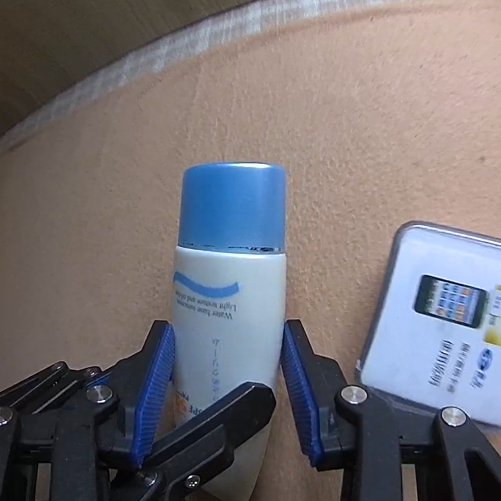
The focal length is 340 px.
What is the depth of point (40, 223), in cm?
22.2
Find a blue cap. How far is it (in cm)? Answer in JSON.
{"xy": [230, 204], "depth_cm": 9.7}
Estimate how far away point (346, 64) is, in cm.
13.2
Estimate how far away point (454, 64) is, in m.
0.12
